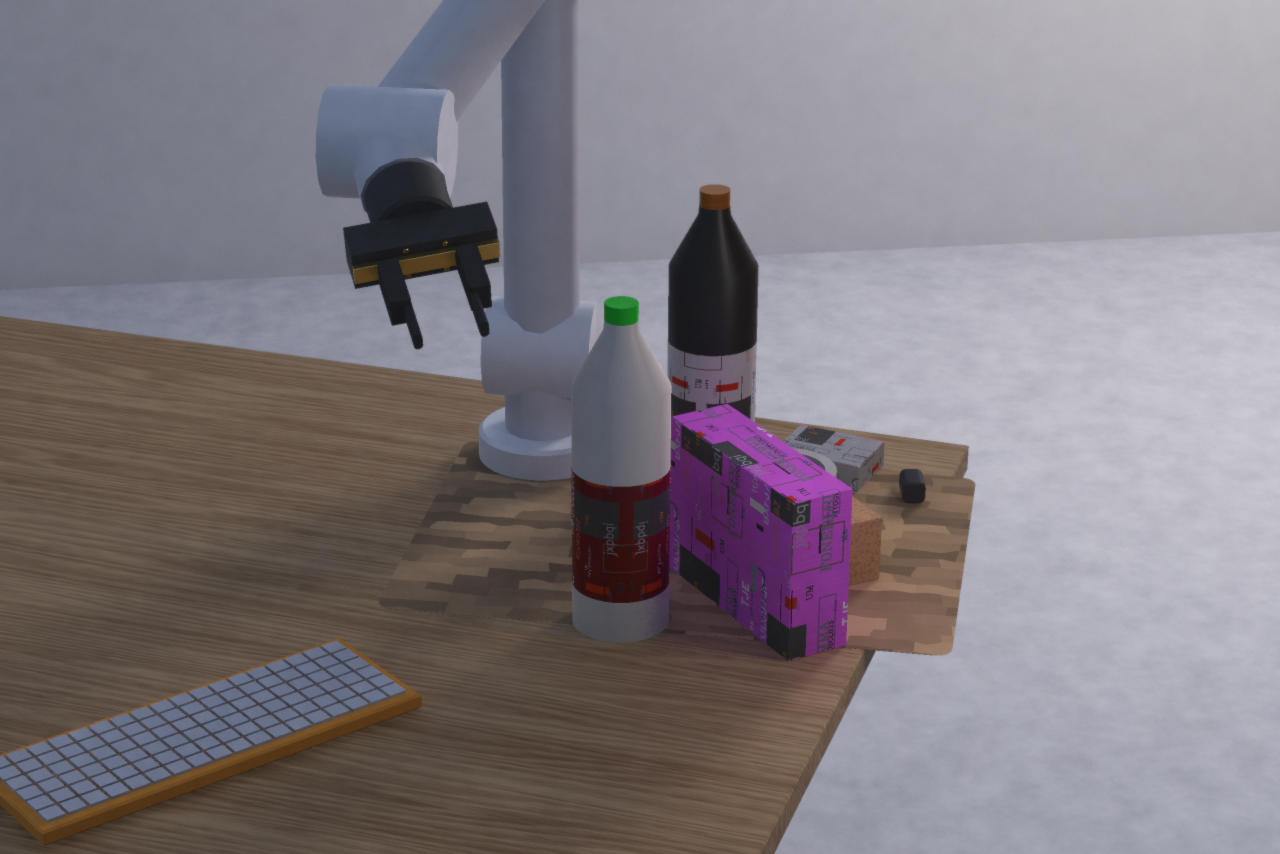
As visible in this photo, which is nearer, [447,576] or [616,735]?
[616,735]

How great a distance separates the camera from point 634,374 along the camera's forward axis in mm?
2406

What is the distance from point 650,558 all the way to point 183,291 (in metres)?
2.820

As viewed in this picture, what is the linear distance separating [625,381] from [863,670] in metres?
0.348

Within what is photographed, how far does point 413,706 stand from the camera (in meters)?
2.382

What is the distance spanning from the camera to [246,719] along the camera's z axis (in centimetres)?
233.7

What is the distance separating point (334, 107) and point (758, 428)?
48.2 centimetres

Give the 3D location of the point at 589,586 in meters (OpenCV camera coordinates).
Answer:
(-0.045, 0.143, 2.485)

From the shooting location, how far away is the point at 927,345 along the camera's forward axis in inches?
193.65

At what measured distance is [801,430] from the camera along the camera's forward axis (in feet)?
9.362

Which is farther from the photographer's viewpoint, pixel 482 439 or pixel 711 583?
pixel 482 439

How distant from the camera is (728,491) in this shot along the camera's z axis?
8.201 ft

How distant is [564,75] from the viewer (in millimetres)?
2666

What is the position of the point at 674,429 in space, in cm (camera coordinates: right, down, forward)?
(3.2, 0.2, 256.7)

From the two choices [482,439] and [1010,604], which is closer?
[482,439]

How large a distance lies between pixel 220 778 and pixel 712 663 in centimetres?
45.6

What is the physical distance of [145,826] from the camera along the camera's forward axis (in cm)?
221.6

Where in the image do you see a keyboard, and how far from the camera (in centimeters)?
(196, 739), 230.8 centimeters
